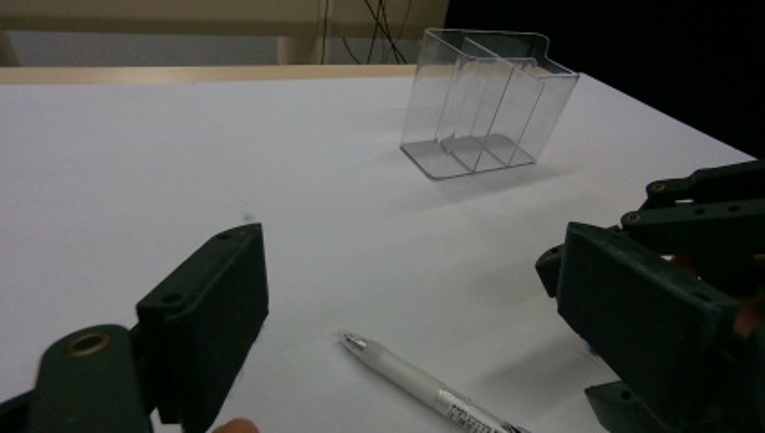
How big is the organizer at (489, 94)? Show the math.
Physical size ≈ 12.3 cm
Opposite edges: (476, 173), (504, 33)
Size in the image = √((504 − 476)² + (173 − 33)²) = 143 px
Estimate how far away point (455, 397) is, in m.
0.174
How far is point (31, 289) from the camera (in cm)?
18.5
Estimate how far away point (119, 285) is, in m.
0.195
